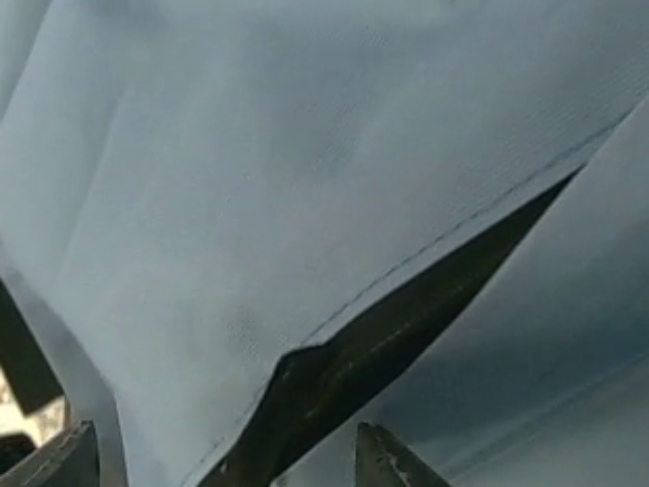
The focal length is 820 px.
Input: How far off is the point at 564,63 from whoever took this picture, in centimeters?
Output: Roughly 13.4 centimeters.
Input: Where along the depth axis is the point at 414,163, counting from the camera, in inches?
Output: It's 6.0 inches away.
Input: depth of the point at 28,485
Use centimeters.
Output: I'd estimate 10.4 centimeters.
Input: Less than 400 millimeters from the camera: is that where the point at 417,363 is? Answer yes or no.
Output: yes
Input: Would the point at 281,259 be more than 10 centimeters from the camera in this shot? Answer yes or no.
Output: yes
